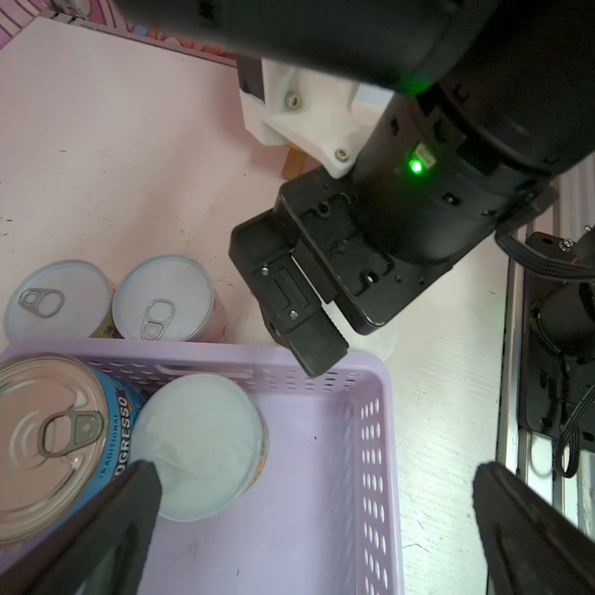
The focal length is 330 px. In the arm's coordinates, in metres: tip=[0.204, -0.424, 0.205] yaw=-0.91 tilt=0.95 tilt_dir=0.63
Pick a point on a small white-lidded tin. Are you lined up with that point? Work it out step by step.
Small white-lidded tin: pixel (198, 447)
Spot straight below the gripper: (305, 477)
Error right in the picture ≈ -0.063 m
Error up in the picture ≈ 0.016 m
Picture right, in the arm's axes = (cos(yaw), sin(yaw)) = (cos(-0.91), sin(-0.91)) = (0.614, -0.790)
Picture up, in the arm's axes = (-sin(yaw), cos(yaw)) = (0.790, 0.614)
Move = error right * picture right + error up * picture up = -0.063 * (0.614, -0.790) + 0.016 * (0.790, 0.614) = (-0.026, 0.060) m
New position = tip + move = (0.204, -0.424) + (-0.026, 0.060) = (0.178, -0.364) m
Distance to move = sqrt((-0.026)^2 + 0.060^2) = 0.065 m
Lined up (within 0.02 m)? 0.065 >= 0.02, so no
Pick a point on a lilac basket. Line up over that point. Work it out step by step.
Lilac basket: pixel (353, 371)
Spot straight below the gripper: (305, 477)
Error right in the picture ≈ 0.032 m
Error up in the picture ≈ 0.060 m
Picture right, in the arm's axes = (cos(yaw), sin(yaw)) = (cos(-0.91), sin(-0.91)) = (0.614, -0.790)
Picture up, in the arm's axes = (-sin(yaw), cos(yaw)) = (0.790, 0.614)
Move = error right * picture right + error up * picture up = 0.032 * (0.614, -0.790) + 0.060 * (0.790, 0.614) = (0.067, 0.012) m
New position = tip + move = (0.204, -0.424) + (0.067, 0.012) = (0.271, -0.412) m
Distance to move = sqrt(0.067^2 + 0.012^2) = 0.068 m
Lined up before moving (within 0.02 m)? 0.068 >= 0.02, so no
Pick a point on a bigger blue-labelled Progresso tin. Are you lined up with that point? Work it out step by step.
Bigger blue-labelled Progresso tin: pixel (12, 447)
Spot straight below the gripper: (305, 477)
Error right in the picture ≈ -0.150 m
Error up in the picture ≈ 0.014 m
Picture right, in the arm's axes = (cos(yaw), sin(yaw)) = (cos(-0.91), sin(-0.91)) = (0.614, -0.790)
Picture up, in the arm's axes = (-sin(yaw), cos(yaw)) = (0.790, 0.614)
Move = error right * picture right + error up * picture up = -0.150 * (0.614, -0.790) + 0.014 * (0.790, 0.614) = (-0.081, 0.127) m
New position = tip + move = (0.204, -0.424) + (-0.081, 0.127) = (0.123, -0.297) m
Distance to move = sqrt((-0.081)^2 + 0.127^2) = 0.151 m
Lined up (within 0.02 m)? 0.151 >= 0.02, so no
